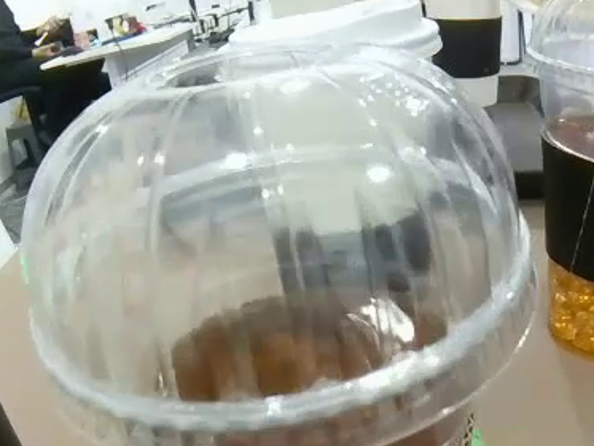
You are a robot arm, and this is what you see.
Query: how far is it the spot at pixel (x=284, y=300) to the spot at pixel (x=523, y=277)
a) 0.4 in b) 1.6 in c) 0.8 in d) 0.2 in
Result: b
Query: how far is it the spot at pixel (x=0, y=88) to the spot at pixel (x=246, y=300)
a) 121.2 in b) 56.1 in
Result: a
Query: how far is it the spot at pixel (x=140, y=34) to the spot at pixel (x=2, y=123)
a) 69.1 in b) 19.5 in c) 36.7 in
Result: a
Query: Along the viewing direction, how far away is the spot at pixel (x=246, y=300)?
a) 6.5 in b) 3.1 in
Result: b
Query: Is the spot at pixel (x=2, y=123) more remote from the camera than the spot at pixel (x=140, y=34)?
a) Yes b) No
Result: a
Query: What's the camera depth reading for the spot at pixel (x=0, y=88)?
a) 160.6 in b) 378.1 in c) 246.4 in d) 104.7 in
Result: d
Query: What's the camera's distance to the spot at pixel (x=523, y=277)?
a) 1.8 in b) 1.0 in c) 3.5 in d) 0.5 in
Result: c
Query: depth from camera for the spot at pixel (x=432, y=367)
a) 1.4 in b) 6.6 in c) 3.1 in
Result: c
